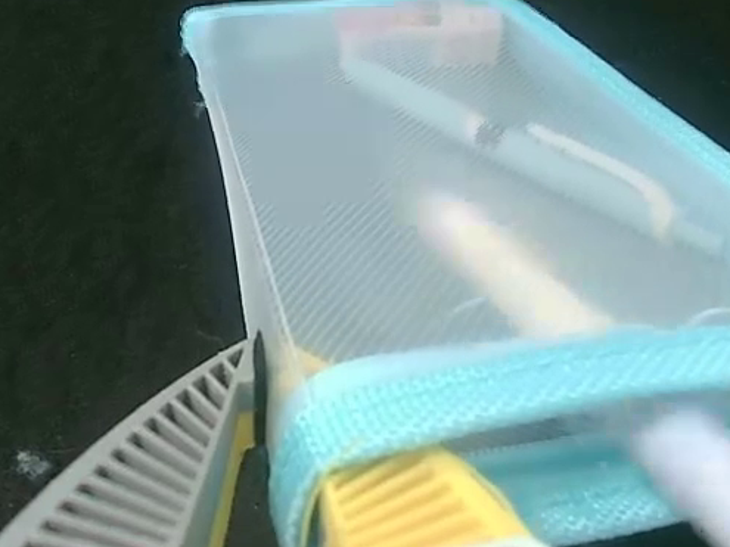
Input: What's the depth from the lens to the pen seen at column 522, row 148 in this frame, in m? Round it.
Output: Maybe 0.24 meters.
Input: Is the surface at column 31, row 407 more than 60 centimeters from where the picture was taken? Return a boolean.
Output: false
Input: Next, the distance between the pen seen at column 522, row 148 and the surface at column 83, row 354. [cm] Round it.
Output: Somewhere around 18 centimeters.
